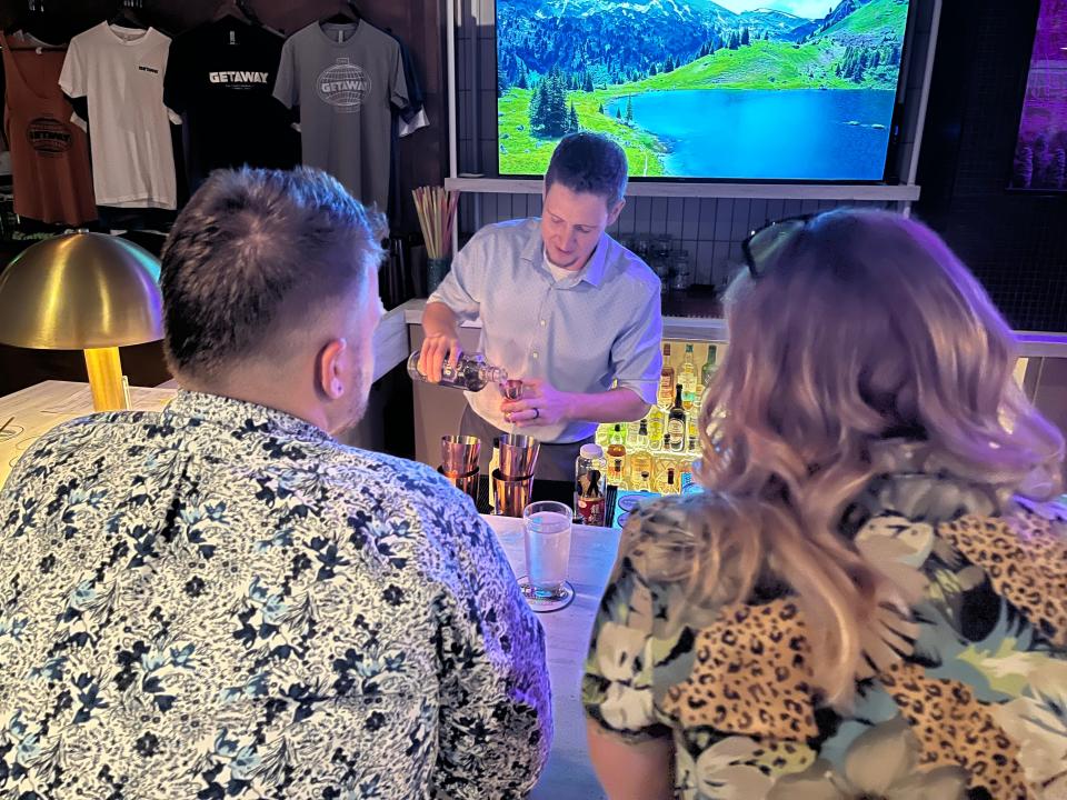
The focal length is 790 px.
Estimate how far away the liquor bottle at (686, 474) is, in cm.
319.7
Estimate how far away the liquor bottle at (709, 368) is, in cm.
335.0
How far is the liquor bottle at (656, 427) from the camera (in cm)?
325.6
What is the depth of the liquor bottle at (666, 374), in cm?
335.2
